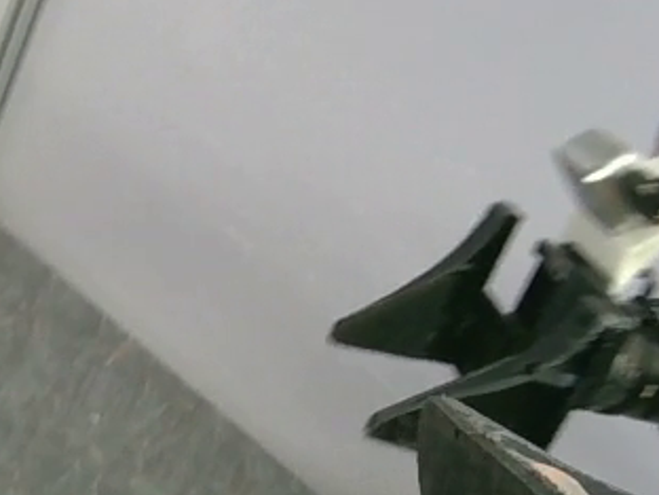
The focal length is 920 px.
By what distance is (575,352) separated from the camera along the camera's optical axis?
1.434 ft

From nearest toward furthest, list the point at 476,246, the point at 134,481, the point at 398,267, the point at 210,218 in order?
1. the point at 476,246
2. the point at 134,481
3. the point at 398,267
4. the point at 210,218

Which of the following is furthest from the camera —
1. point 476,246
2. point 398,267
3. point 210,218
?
point 210,218

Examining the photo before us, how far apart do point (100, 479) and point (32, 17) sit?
0.545 m

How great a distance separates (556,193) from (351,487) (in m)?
0.377

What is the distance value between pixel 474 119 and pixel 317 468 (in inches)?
15.88

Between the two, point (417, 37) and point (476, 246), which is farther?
point (417, 37)

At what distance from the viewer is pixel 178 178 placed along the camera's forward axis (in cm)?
101.6

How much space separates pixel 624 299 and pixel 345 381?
0.541m

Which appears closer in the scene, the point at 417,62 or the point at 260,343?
the point at 417,62

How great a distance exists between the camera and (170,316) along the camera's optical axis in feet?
3.473

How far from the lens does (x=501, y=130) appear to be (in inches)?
34.56

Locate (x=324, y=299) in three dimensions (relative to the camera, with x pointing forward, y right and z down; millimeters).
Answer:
(980, -10, 56)

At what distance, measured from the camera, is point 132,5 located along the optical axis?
992 mm

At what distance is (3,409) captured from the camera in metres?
0.828

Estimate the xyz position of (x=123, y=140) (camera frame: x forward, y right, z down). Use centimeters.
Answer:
(103.5, -23.8, -12.3)

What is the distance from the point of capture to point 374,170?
36.62 inches

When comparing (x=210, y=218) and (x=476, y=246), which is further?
(x=210, y=218)

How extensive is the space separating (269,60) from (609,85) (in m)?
0.319

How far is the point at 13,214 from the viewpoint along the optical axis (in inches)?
43.99

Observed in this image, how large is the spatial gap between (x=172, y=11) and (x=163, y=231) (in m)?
0.242

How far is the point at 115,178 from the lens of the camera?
1.048m

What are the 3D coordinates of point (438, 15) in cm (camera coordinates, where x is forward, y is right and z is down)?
(87.9, 9.3, -21.0)
